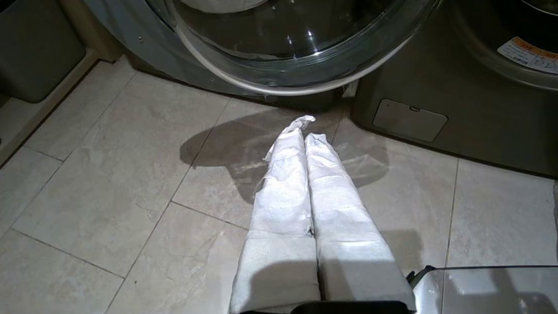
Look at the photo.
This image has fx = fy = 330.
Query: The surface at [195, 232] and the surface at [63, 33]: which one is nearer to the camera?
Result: surface at [195, 232]
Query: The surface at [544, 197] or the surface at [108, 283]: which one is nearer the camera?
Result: surface at [108, 283]
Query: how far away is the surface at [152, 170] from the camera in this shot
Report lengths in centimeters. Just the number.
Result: 88.3
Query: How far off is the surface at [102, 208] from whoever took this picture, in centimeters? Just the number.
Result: 82.7
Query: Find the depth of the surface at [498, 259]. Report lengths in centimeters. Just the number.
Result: 77.0
